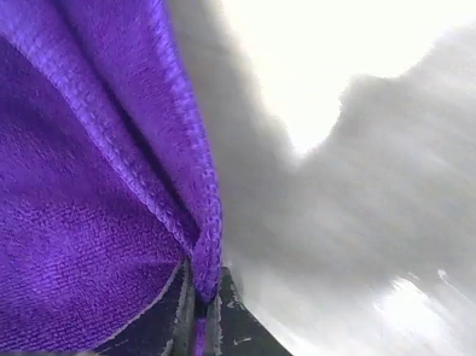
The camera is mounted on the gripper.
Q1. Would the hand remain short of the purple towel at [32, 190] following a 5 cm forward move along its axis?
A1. no

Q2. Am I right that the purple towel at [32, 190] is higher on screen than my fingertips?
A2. yes

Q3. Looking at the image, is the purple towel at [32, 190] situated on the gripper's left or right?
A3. left

